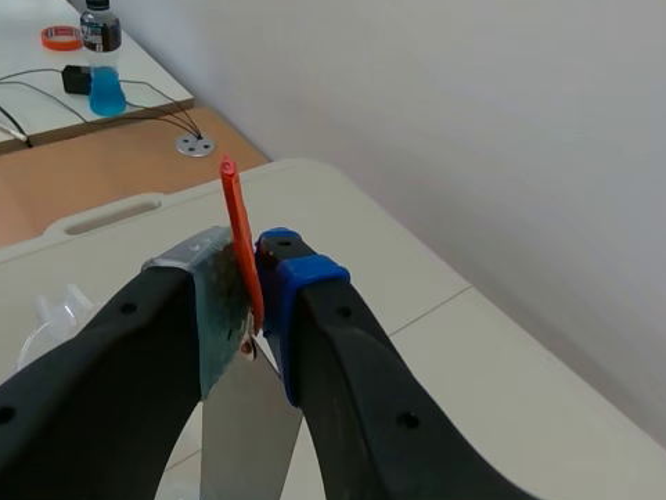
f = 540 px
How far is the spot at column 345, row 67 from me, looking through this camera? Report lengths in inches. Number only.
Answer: 32
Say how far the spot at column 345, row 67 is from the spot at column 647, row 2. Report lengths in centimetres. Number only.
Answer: 41
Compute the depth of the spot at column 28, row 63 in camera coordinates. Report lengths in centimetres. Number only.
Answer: 110
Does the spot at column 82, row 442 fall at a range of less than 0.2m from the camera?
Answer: Yes.
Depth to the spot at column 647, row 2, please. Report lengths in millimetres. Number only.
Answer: 499
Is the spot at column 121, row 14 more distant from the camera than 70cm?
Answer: Yes.
